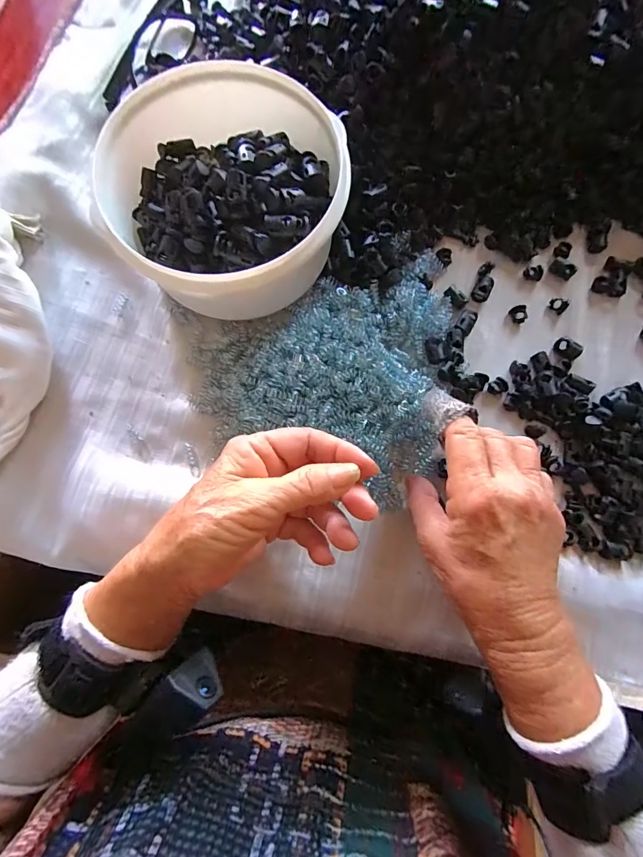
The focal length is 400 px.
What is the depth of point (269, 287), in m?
0.251
